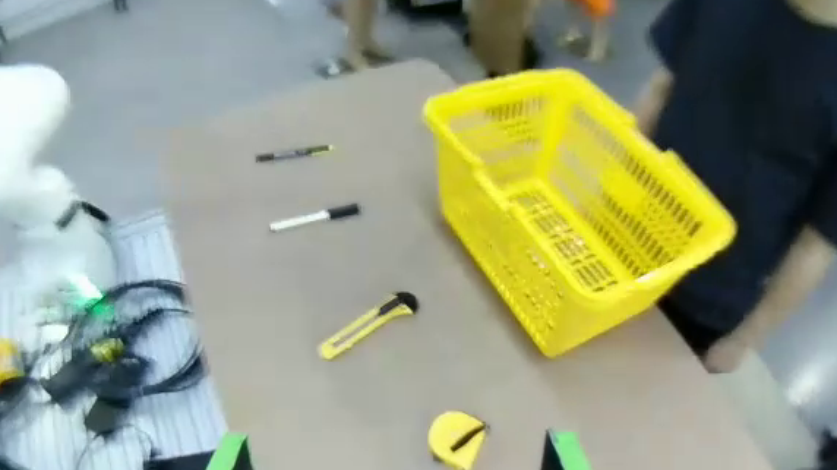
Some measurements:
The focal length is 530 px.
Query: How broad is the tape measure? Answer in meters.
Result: Approx. 0.06 m.
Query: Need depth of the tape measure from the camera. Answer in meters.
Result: Approx. 0.56 m.
